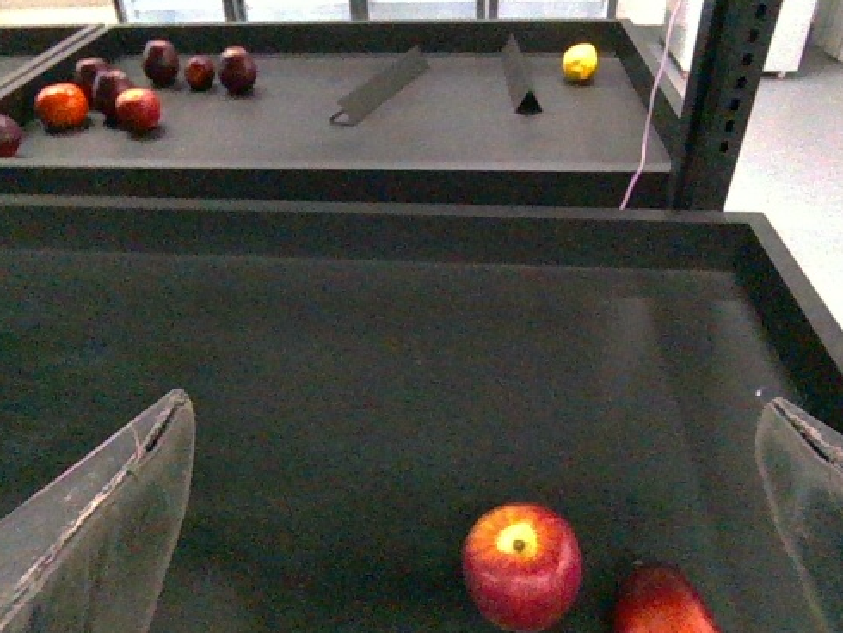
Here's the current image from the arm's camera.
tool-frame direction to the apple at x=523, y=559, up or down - down
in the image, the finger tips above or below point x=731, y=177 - below
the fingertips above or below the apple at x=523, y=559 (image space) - above
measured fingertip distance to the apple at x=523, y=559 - 398 millimetres
